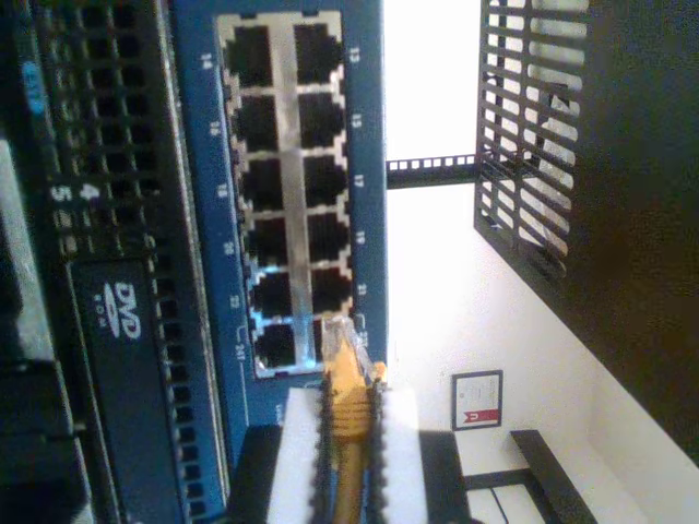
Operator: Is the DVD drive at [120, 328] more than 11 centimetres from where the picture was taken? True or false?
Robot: True
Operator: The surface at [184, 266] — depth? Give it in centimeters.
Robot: 14.7 centimetres
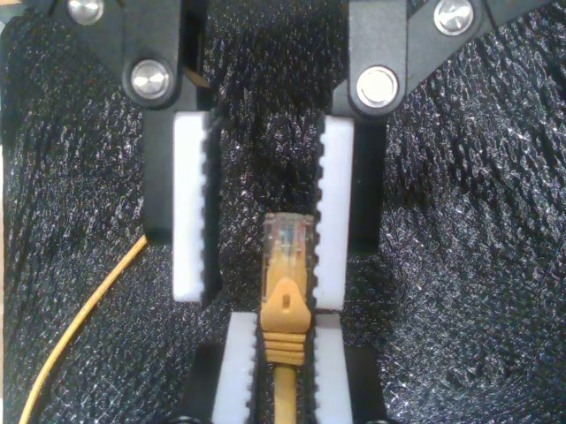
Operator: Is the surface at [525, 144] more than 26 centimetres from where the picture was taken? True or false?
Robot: True
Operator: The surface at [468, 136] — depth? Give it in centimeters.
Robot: 41.1 centimetres
